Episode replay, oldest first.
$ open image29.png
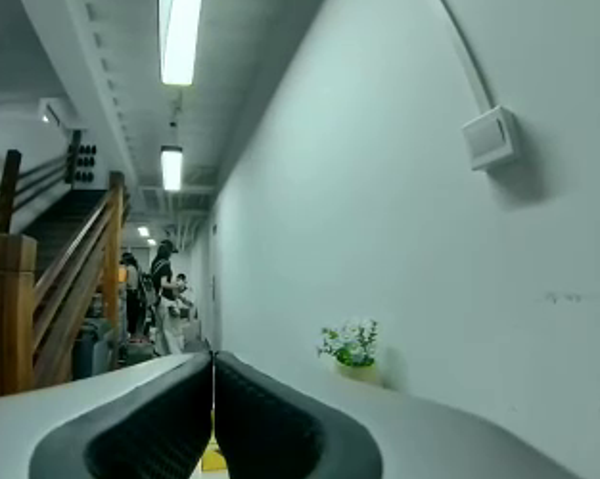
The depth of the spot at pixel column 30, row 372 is 0.83m.
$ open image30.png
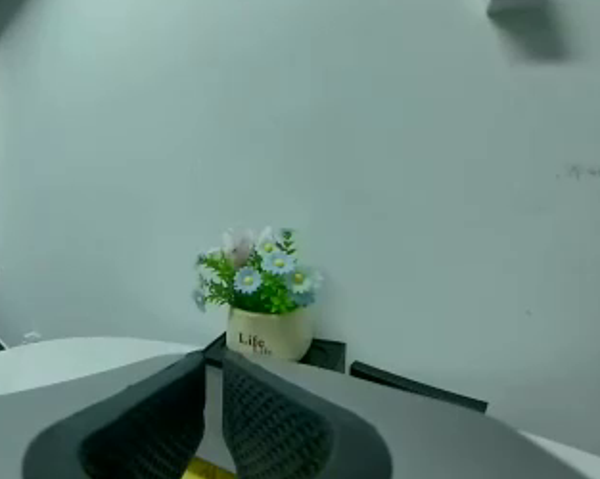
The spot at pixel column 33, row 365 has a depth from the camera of 0.41m.
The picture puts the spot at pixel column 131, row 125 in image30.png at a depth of 0.57m.
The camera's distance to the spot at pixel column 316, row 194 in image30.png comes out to 0.46m.
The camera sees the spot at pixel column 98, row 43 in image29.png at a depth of 1.25m.
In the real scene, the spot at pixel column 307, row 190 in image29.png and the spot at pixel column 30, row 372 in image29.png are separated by 1.45m, point to point.
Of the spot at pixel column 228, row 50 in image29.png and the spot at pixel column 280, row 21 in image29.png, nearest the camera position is the spot at pixel column 280, row 21 in image29.png.
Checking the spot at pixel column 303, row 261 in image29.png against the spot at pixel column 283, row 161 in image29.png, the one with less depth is the spot at pixel column 303, row 261 in image29.png.
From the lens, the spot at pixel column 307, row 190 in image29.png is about 1.24m away.
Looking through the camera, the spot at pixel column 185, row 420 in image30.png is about 0.09m away.
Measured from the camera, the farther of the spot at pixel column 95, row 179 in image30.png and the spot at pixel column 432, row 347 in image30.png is the spot at pixel column 95, row 179 in image30.png.
